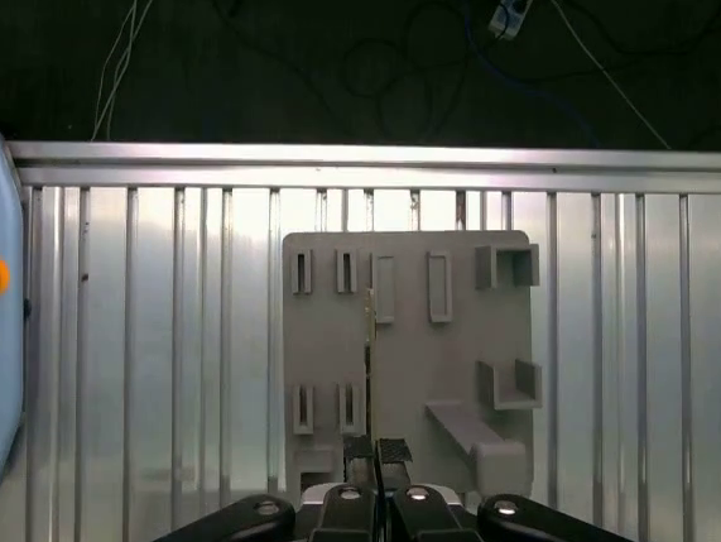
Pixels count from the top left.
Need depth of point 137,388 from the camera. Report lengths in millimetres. ~409 millimetres.
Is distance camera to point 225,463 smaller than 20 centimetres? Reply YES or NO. NO.
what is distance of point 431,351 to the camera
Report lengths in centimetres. ~41.9 centimetres.
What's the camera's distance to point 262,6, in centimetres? ~125.7 centimetres.
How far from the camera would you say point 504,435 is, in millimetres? ~421 millimetres.
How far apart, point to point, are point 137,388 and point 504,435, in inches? ~12.1 inches.
